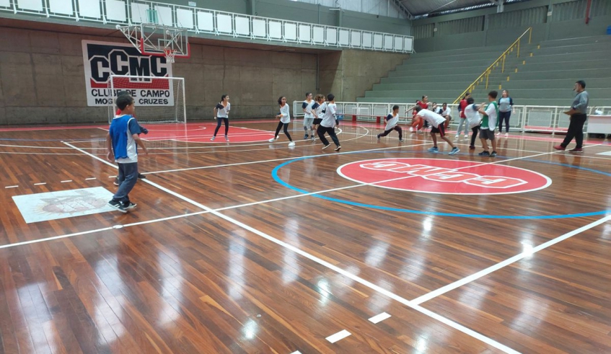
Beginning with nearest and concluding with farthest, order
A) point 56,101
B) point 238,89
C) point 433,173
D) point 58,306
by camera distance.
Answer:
point 58,306
point 433,173
point 56,101
point 238,89

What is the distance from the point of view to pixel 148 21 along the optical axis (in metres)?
19.9

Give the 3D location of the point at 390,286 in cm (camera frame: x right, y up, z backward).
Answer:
(73, -94, -347)

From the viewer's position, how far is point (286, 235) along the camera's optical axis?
4.73m

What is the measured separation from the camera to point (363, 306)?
3.15 meters

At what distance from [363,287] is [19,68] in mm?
22084

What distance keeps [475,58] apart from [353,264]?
1036 inches

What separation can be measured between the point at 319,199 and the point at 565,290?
361cm

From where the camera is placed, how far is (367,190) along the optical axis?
6969 mm

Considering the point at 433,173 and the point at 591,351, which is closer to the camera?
the point at 591,351

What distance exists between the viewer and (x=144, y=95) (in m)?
22.6

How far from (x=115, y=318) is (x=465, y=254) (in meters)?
3.27

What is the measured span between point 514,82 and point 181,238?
74.7 feet

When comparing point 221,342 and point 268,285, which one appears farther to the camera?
point 268,285

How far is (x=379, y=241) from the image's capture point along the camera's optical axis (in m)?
4.55

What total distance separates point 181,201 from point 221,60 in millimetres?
20593

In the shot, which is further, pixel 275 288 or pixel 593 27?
pixel 593 27

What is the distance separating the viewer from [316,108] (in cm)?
1338

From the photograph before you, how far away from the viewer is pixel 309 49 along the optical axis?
26375mm

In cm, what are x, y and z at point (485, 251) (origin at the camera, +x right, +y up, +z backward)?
(188, -78, -423)

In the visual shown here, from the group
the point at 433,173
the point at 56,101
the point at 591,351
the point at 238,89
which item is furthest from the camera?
the point at 238,89

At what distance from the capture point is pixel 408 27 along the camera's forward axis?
32.8 meters

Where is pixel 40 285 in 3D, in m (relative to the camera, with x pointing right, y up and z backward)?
(-2.27, -0.93, -3.47)
